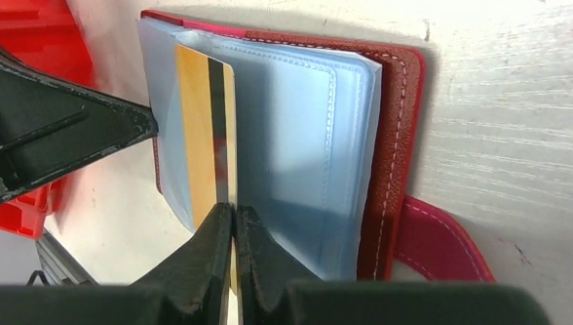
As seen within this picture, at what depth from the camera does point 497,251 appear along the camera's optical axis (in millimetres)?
111

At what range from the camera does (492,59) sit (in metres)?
0.10

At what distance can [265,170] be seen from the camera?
0.15 m

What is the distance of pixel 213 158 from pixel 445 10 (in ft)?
0.28

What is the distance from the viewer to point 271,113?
0.452ft

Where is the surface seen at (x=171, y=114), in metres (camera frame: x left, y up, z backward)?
(0.054, 0.022, -0.192)

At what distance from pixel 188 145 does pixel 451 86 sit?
0.11m

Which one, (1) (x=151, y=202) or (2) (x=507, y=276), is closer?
(2) (x=507, y=276)

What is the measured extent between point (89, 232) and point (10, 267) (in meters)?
0.41

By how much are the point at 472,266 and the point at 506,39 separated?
0.06 metres

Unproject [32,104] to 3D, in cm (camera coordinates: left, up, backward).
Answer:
(12.5, 2.8, -19.5)

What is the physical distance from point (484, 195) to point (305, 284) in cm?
8.8

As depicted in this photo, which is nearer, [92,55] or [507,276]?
[507,276]

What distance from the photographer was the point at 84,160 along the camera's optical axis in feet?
0.68

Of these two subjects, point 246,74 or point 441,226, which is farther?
point 246,74

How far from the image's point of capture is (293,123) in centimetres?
13.2

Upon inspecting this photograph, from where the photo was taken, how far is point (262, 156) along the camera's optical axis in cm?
14.8

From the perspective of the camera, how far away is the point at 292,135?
134 mm

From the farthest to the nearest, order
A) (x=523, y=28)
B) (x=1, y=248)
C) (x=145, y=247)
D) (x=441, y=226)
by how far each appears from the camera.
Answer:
(x=1, y=248) > (x=145, y=247) > (x=441, y=226) > (x=523, y=28)

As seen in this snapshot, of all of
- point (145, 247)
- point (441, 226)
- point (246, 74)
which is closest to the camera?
point (441, 226)

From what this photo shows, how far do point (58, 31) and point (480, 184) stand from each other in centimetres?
28.5

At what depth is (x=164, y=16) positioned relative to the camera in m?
0.19

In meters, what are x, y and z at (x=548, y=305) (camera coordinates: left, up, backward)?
(-0.061, -0.034, -0.105)
